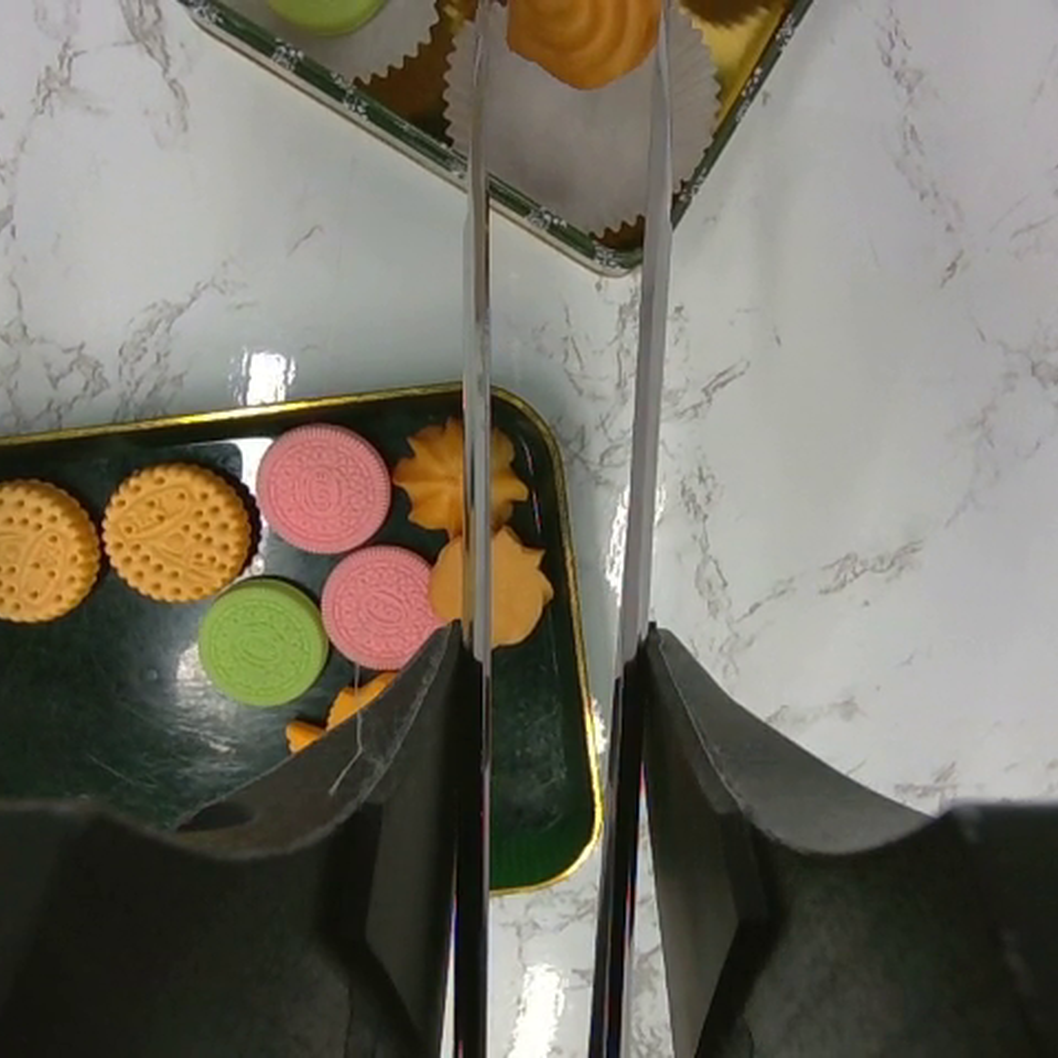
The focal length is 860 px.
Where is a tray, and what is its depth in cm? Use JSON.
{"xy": [91, 704], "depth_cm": 31.1}
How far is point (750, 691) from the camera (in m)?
0.321
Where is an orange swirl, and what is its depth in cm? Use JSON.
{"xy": [591, 42], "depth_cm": 19.5}
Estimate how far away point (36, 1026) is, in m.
0.031
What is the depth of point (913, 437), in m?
0.304
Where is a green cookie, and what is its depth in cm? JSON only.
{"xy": [263, 644], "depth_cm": 29.9}
